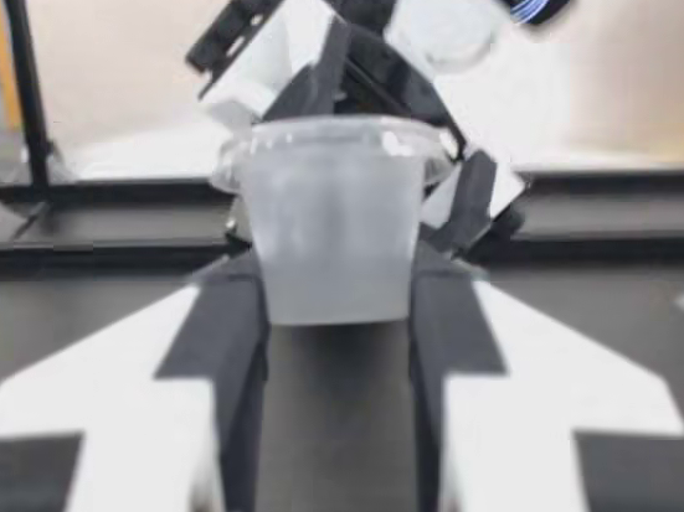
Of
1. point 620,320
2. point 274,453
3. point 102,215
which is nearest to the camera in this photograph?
point 274,453

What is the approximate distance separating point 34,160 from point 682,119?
0.750m

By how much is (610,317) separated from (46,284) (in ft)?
1.496

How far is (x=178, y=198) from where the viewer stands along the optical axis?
86.1cm

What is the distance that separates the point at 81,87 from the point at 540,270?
21.47 inches

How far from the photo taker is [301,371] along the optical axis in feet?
1.721

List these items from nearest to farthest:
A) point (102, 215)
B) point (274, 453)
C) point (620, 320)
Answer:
1. point (274, 453)
2. point (620, 320)
3. point (102, 215)

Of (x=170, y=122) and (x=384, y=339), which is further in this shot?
(x=170, y=122)

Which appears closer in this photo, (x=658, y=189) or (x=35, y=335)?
(x=35, y=335)

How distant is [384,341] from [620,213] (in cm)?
35.9

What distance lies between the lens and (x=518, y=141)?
98.9 cm

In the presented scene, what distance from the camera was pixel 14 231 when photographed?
2.598ft

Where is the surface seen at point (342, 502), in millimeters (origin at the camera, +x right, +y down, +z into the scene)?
(0, 126, 402)

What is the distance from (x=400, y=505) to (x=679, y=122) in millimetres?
729

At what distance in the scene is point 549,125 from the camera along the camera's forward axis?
0.976 m

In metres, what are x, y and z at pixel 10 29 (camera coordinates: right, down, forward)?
(-0.334, -0.229, 0.795)

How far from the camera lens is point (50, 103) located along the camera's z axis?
0.884 meters

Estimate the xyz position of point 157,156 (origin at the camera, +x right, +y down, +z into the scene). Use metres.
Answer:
(-0.219, -0.118, 0.935)

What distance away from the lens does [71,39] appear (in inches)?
33.99

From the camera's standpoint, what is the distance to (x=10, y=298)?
0.637m

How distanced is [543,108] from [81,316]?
61.8cm

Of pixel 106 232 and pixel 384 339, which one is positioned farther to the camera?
pixel 106 232

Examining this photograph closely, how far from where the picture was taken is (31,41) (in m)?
0.820
